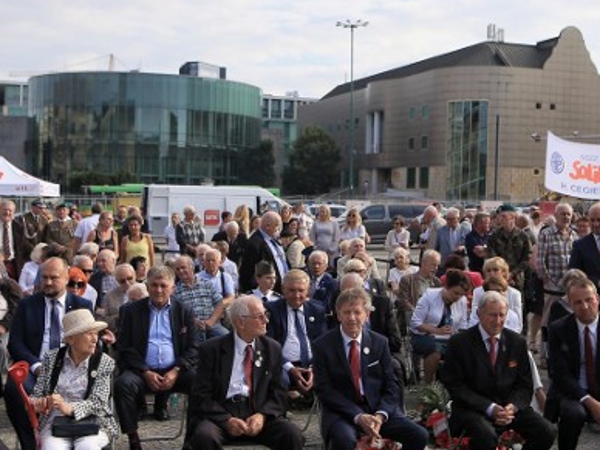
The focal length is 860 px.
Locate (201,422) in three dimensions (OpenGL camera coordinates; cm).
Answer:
(-64, -130, -568)

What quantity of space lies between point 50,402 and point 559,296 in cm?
616

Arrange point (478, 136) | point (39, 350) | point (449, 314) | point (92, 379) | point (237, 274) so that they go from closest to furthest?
point (92, 379), point (39, 350), point (449, 314), point (237, 274), point (478, 136)

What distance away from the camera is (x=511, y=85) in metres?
77.2

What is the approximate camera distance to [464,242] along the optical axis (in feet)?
42.4

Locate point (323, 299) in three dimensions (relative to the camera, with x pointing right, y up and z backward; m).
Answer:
(0.27, -0.82, -9.49)

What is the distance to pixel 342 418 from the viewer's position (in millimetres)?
5986

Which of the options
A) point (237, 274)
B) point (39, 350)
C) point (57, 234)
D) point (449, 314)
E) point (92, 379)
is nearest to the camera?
point (92, 379)

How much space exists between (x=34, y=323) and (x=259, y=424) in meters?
2.50

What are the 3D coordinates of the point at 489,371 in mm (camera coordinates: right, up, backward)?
(1386, -1074, -6272)

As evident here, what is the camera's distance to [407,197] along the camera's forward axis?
70.7m

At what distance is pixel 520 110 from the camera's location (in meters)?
77.2

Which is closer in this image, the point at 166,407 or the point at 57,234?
the point at 166,407

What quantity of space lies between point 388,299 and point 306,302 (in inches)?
39.5

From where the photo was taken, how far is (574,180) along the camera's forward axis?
1745cm

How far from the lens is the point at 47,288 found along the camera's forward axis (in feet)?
23.6

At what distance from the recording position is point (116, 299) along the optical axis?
29.5 feet

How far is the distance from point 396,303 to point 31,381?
15.9 feet

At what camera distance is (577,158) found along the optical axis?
58.1ft

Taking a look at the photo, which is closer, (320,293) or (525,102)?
(320,293)

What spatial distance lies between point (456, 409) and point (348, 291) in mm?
1177

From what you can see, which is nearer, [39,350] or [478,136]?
[39,350]

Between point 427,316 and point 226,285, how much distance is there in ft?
7.53
